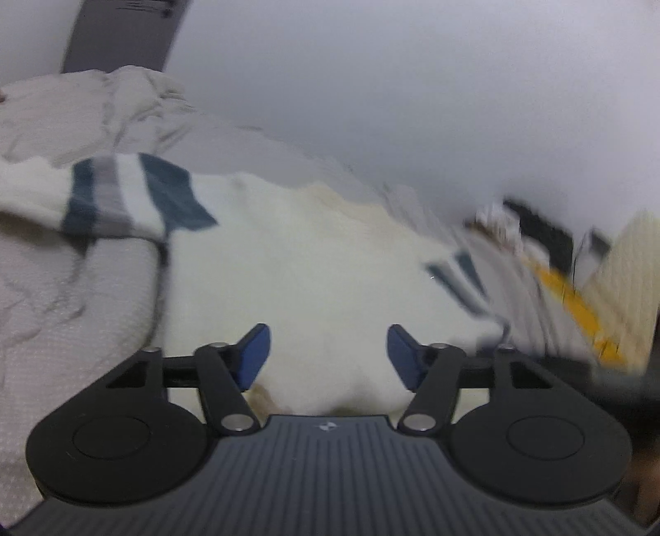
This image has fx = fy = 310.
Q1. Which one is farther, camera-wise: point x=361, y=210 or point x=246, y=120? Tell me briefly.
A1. Probably point x=246, y=120.

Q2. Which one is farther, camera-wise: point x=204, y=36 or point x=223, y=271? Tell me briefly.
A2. Probably point x=204, y=36.

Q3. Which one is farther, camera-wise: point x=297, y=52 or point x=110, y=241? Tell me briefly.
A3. Probably point x=297, y=52.

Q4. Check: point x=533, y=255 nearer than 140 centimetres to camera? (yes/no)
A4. yes

